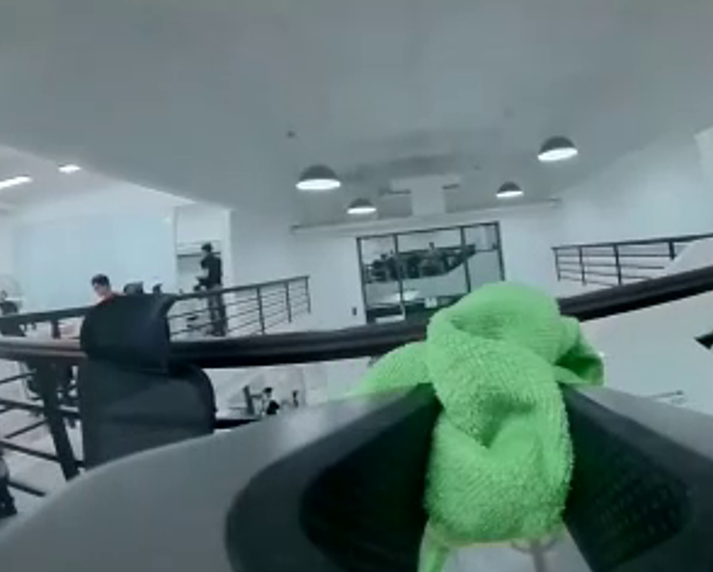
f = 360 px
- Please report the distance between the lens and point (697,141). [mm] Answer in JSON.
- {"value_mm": 2813}
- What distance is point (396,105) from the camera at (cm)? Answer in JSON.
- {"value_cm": 445.7}
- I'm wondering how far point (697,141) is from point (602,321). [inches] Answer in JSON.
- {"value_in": 165.2}
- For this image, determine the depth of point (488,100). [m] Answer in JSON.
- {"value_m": 4.205}
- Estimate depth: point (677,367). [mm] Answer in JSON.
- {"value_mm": 355}
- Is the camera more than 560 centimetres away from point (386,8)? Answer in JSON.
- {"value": false}
